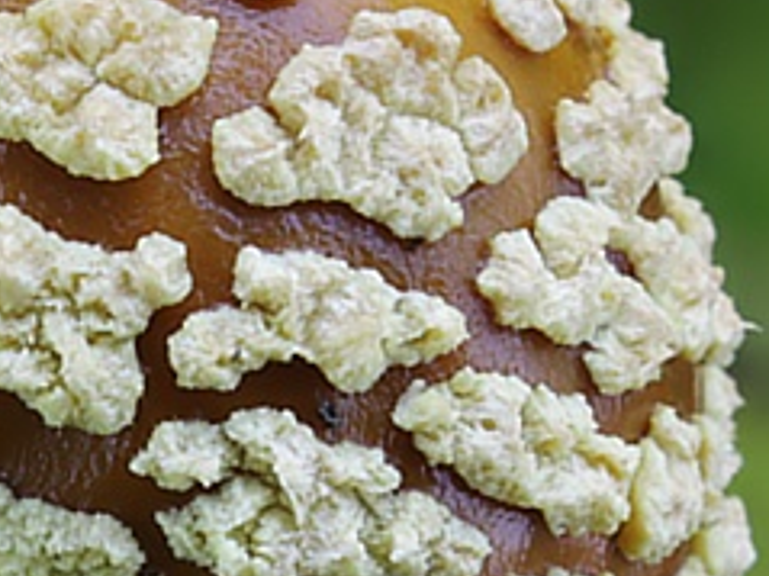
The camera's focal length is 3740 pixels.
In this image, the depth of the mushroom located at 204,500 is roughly 17.8 cm.
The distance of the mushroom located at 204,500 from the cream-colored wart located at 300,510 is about 0.5 cm.
